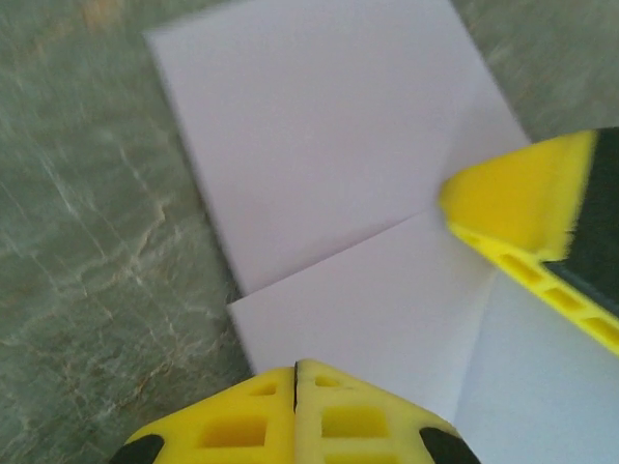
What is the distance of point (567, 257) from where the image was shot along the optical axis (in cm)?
9.2

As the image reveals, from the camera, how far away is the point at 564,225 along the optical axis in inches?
3.72

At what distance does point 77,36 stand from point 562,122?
25.9 cm

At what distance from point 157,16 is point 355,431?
14.9 centimetres

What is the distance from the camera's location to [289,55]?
0.549 ft

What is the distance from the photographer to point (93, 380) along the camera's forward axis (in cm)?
10.9

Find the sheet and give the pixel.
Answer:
(312, 138)

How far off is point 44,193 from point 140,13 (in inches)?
2.91

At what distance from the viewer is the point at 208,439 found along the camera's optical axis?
6.5 centimetres

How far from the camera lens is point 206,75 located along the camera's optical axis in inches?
5.82

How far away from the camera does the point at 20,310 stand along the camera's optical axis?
0.345 feet

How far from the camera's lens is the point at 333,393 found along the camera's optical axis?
0.245ft

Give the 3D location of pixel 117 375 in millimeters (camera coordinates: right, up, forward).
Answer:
(-54, -40, 112)

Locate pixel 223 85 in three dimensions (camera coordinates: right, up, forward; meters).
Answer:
(-0.032, 0.054, 0.150)

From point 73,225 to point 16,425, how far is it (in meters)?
0.053

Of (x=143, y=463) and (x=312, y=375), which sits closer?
(x=143, y=463)

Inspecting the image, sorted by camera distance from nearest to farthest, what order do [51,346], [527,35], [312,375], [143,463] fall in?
[143,463] → [312,375] → [51,346] → [527,35]

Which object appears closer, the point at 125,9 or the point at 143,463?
the point at 143,463
